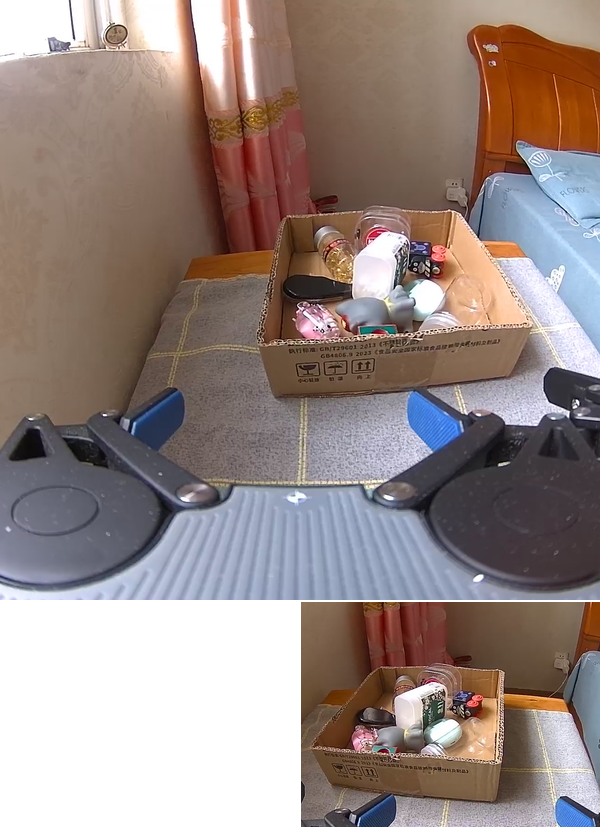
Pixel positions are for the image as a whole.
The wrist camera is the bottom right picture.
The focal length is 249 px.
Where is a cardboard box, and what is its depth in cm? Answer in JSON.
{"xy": [418, 773], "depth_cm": 29.1}
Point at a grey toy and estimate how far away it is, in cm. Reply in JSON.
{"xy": [397, 737], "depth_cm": 33.6}
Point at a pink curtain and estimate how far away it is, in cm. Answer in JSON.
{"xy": [405, 610], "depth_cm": 68.0}
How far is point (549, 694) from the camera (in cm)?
152.3
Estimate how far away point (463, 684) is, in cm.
48.5
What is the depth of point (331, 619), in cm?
51.4
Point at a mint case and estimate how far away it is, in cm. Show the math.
Position in the image: (442, 731)
Edges: (425, 743), (460, 725)
Size in the image = sqrt((460 - 425)^2 + (743 - 725)^2) = 39 px
True size: about 6.0 cm
Distance from the camera = focal length * true size / size in the image = 249 * 6.0 / 39 = 38.3 cm
